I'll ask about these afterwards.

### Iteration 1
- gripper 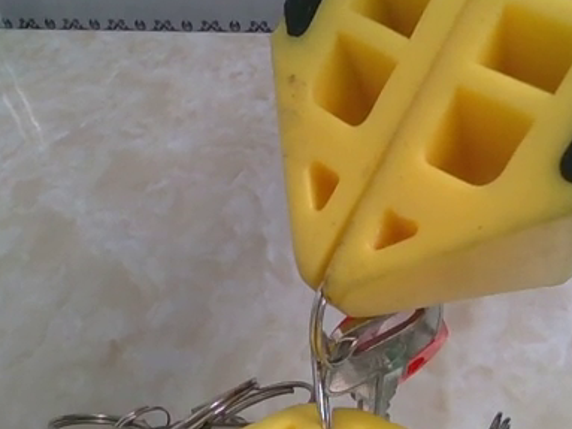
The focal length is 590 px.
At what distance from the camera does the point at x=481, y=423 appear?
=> 303 millimeters.
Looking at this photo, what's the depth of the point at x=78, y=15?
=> 739 millimeters.

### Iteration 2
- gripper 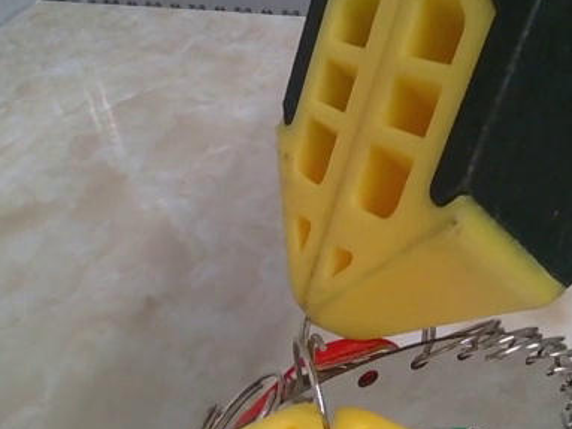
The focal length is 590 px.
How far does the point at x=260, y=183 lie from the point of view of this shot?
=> 395 millimeters.

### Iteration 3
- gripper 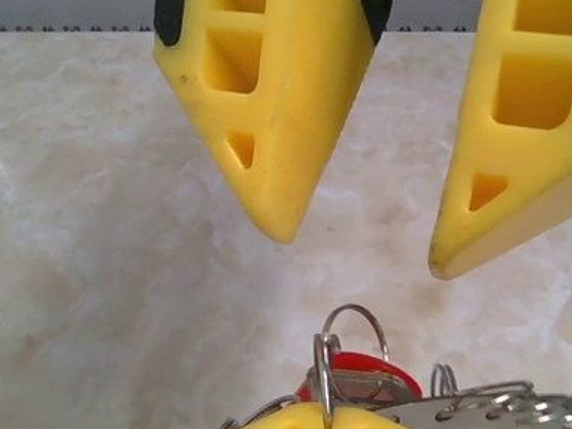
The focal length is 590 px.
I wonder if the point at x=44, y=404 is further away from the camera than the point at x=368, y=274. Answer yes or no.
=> No.
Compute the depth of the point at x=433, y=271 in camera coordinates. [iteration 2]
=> 85 millimeters.
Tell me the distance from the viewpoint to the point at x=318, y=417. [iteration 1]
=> 85 millimeters.
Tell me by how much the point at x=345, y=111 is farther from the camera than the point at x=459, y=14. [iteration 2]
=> 25 millimeters.
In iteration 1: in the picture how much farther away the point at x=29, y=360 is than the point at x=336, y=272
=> 283 millimeters.
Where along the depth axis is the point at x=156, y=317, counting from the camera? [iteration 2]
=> 315 millimeters.
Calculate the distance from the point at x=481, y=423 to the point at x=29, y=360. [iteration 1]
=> 266 millimeters.
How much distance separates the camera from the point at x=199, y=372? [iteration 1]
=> 343 millimeters.
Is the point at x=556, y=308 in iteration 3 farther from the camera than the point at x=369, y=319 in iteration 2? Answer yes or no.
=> Yes.
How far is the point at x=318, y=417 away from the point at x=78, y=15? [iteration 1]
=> 754 millimeters.
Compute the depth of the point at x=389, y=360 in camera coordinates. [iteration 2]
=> 113 millimeters.
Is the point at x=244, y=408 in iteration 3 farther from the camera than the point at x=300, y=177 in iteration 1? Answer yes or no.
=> Yes.
